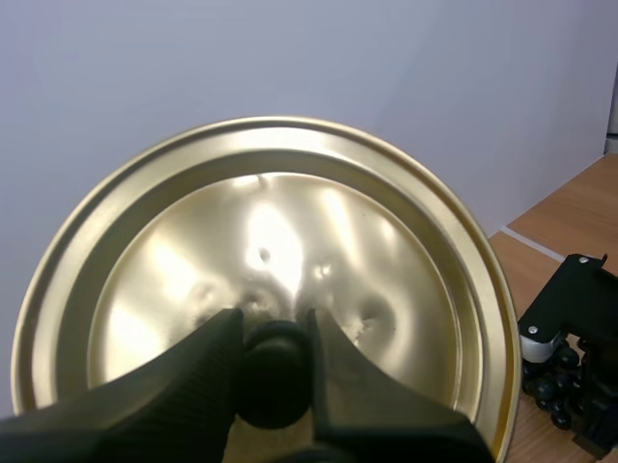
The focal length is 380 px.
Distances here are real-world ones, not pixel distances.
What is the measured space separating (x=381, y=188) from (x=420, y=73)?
1.141 ft

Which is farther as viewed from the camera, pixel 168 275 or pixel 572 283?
pixel 572 283

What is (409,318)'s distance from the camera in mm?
144

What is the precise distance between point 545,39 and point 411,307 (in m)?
0.53

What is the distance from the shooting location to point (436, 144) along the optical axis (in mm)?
492

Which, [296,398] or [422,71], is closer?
[296,398]

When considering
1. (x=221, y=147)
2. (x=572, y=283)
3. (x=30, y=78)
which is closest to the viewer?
(x=221, y=147)

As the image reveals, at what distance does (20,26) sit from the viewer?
261mm

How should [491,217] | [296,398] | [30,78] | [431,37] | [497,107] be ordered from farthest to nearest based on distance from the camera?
1. [491,217]
2. [497,107]
3. [431,37]
4. [30,78]
5. [296,398]

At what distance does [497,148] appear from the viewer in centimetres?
55.1

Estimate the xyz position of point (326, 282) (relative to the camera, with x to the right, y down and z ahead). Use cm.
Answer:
(0.4, 2.0, 14.3)

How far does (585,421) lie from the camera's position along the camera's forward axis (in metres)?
0.30

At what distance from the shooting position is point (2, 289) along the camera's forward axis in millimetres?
331

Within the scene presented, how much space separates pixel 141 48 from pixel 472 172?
0.45 metres

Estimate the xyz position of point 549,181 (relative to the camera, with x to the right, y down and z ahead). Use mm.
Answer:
(411, -86, 655)

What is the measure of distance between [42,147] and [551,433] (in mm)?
566

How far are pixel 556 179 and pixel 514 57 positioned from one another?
0.28 m

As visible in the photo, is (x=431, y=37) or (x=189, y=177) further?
(x=431, y=37)

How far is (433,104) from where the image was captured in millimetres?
460

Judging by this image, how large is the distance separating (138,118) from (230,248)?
0.779 feet

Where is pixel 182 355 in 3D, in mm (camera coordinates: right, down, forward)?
(-31, 29, 88)

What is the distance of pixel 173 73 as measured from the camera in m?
0.32

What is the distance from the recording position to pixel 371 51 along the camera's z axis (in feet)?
1.28
